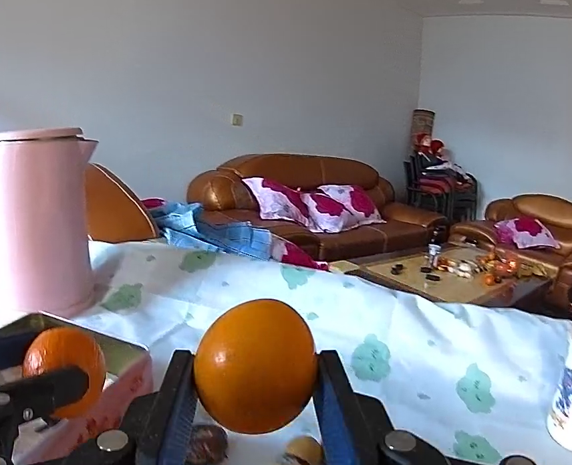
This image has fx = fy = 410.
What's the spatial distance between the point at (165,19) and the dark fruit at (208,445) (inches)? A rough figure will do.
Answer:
115 inches.
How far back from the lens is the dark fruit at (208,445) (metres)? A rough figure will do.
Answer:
0.25 metres.
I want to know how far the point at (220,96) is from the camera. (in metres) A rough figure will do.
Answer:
2.93 metres.
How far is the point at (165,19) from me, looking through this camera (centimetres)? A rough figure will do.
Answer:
252 centimetres.
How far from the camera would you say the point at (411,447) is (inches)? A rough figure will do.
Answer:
3 inches.
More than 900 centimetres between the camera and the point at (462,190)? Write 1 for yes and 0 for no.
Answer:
0
